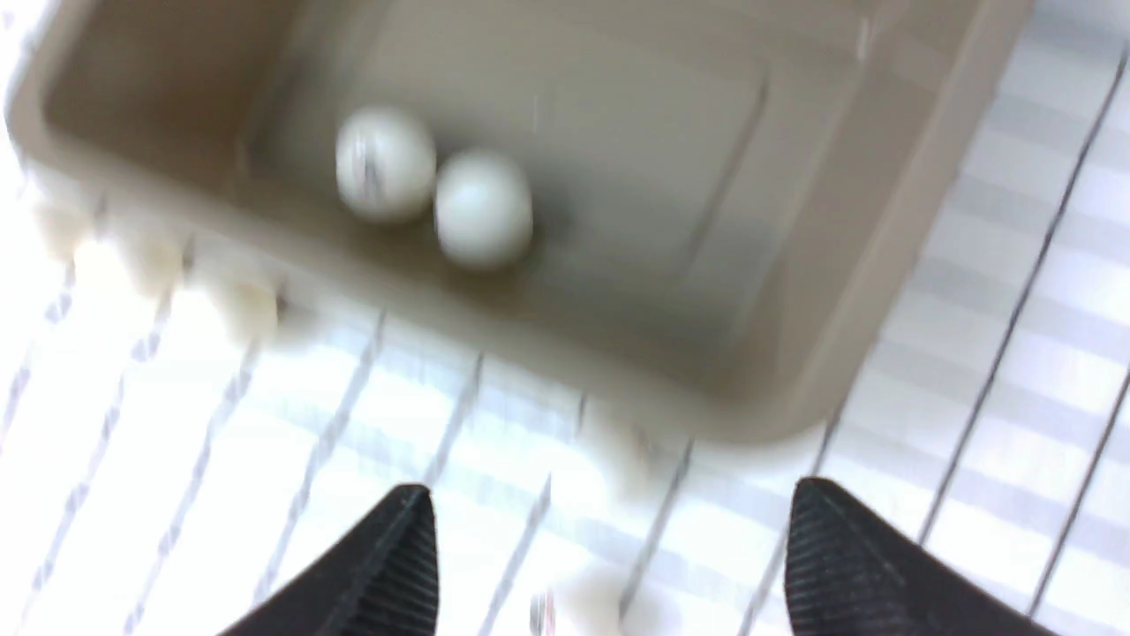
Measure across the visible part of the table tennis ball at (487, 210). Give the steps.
True size ≈ 3.7 cm
Edges: (435, 210), (531, 210)
Size in the image = 531 − 435 = 96 px
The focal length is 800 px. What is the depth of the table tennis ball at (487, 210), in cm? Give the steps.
Distance from the camera = focal length × true size ÷ size in the image = 800 × 3.7 ÷ 96 = 30.8 cm
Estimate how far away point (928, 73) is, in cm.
25.2
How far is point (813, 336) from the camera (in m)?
0.240
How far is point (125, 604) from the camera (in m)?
0.346
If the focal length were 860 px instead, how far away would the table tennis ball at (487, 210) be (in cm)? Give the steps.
Distance from the camera = focal length × true size ÷ size in the image = 860 × 3.7 ÷ 96 = 33.1 cm
